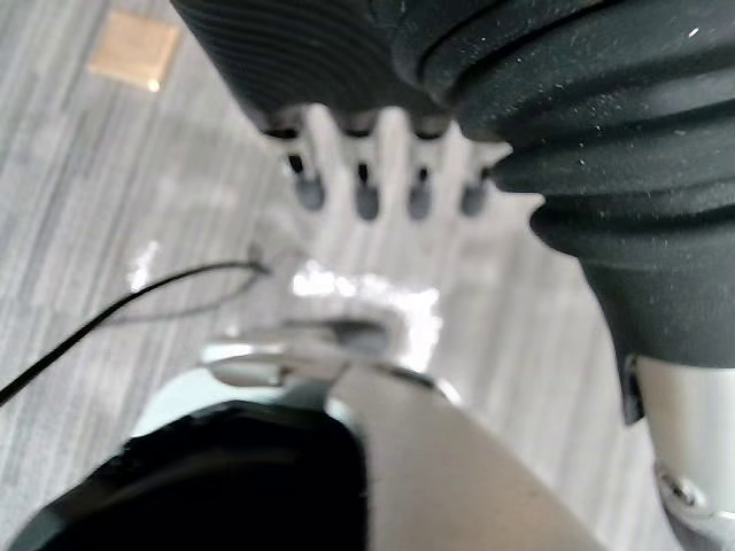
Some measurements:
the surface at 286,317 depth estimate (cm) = 57.7
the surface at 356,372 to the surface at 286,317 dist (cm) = 39.3
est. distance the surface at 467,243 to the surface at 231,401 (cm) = 50.5
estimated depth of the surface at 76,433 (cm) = 54.9
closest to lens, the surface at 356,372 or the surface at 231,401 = surface at 231,401
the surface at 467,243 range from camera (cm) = 60.7
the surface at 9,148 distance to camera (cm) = 55.7
